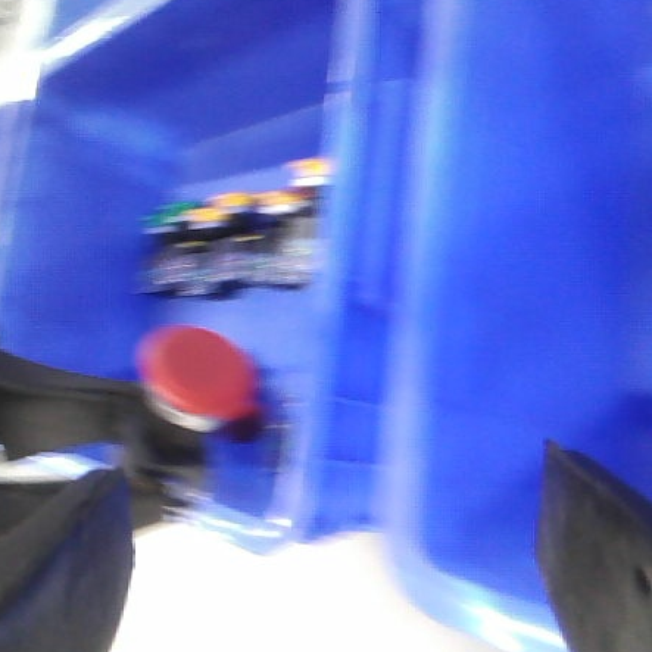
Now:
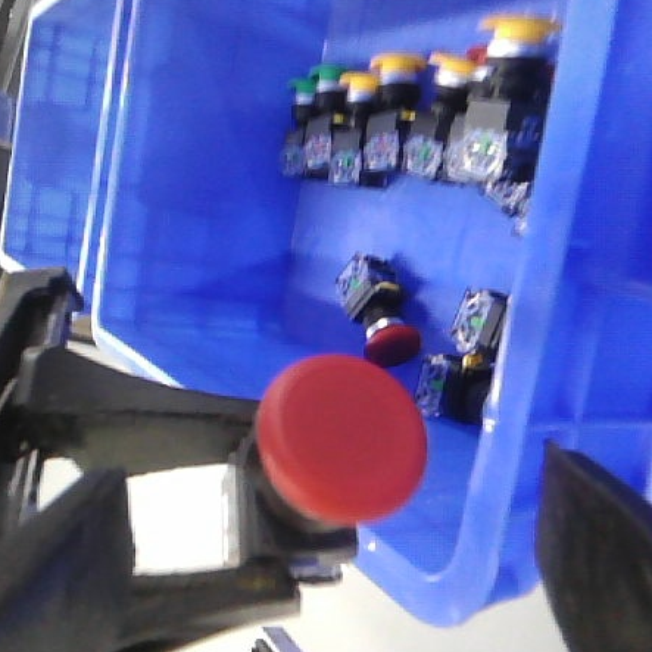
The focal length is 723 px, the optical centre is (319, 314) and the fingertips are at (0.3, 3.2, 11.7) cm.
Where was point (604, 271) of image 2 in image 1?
[366, 295]
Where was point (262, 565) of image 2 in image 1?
[146, 474]
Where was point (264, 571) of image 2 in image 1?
[147, 477]
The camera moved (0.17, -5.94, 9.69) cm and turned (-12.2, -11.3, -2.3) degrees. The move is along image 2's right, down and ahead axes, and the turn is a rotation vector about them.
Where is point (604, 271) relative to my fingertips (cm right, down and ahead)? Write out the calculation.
Same point in image 1: (366, 295)
Lens distortion: small
Corrected for the turn = (366, 295) rotated by (12.2, 11.3, 2.3) degrees = (521, 139)
Parallax in y = 139 − 271 = -132 px
Pixels from centre = 139 − 314 = -175 px
Depth = (focal length × move down − pixels from centre × move ahead) / parallax = (723 × (-5.94) − (-175) × 9.69) / (-132) = (-4294.62 − (-1695.75)) / (-132) = -2598.87 / (-132) = 19.7 cm
Right of the camera = (x − centre x) × depth / focal length = (604 − 319) × 19.7 / 723 = 7.8 cm
Down from the camera = (y − centre y) × depth / focal length = (271 − 314) × 19.7 / 723 = -1.2 cm
Offset = (right, down, depth) − fingertips = (7.8, -1.2, 19.7) − (0.3, 3.2, 11.7) = (7.5, -4.4, 8.0) cm
Between the fingers? no
